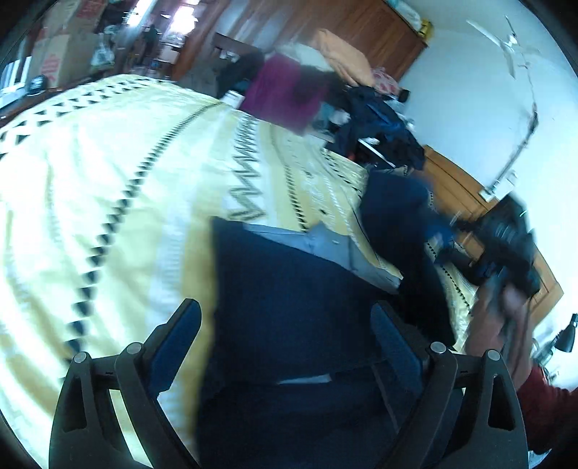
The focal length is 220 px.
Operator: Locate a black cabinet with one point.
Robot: Not in frame.
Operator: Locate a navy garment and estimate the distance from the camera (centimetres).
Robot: (289, 299), 29.1 cm
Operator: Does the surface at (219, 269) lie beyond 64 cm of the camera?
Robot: Nope.
